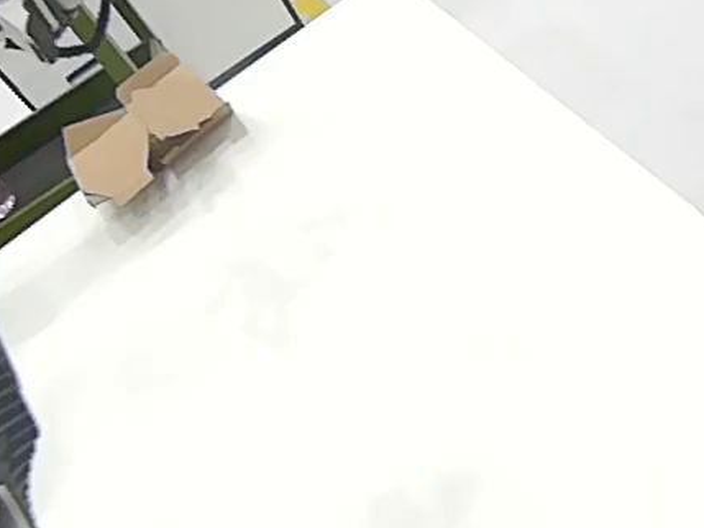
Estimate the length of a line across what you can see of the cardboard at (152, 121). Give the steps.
Actual size ≈ 13.5 cm
Edge pixels: (78, 181), (202, 81)
Size in pixels = √((202 − 78)² + (181 − 81)²) = 159 px
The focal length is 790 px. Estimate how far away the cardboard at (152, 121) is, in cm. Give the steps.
Depth = focal length × actual size / size in pixels = 790 × 13.5 / 159 = 67.1 cm
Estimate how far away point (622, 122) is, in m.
1.407
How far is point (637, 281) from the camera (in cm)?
40.0
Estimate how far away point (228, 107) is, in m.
0.678
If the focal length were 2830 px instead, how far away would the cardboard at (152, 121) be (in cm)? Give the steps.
Depth = focal length × actual size / size in pixels = 2830 × 13.5 / 159 = 240.3 cm
